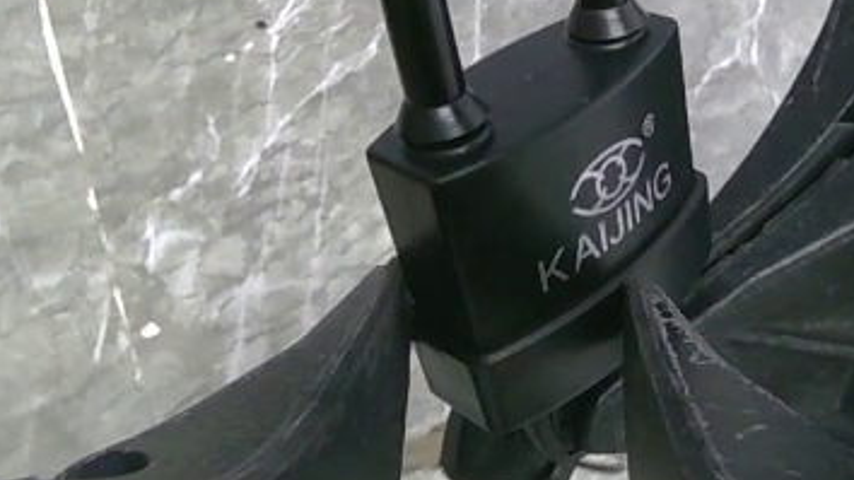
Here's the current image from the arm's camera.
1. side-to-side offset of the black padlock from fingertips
right: 0.2 cm
